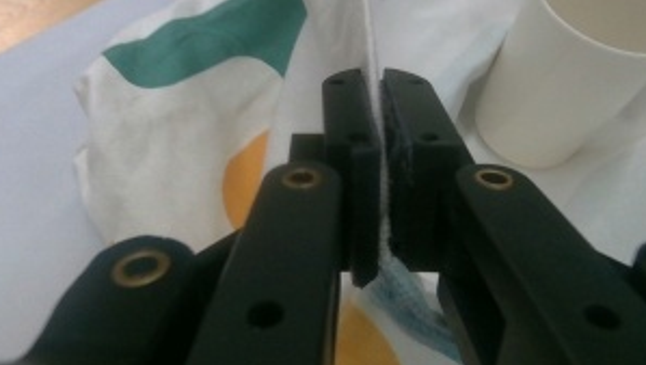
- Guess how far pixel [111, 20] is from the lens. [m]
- 0.308 metres
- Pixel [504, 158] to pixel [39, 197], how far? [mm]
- 238 millimetres
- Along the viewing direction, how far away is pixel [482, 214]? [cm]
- 6.8 centimetres
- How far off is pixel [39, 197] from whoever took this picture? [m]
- 0.239 metres
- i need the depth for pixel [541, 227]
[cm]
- 6.5 centimetres
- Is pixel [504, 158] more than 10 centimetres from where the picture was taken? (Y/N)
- Y
